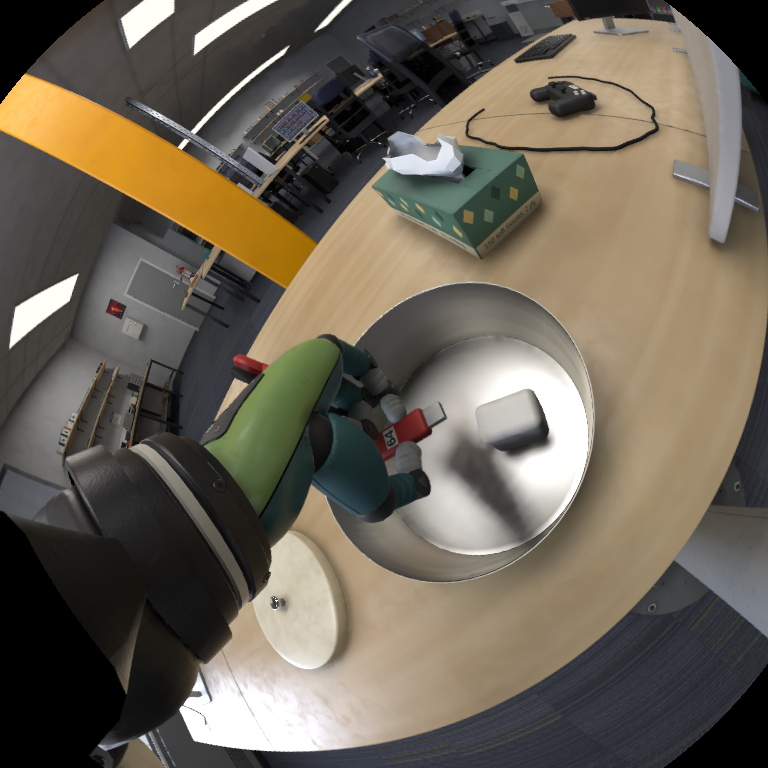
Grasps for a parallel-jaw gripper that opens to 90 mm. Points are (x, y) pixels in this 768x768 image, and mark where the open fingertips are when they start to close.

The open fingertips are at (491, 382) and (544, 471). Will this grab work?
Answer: Yes

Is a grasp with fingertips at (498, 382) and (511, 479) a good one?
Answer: Yes

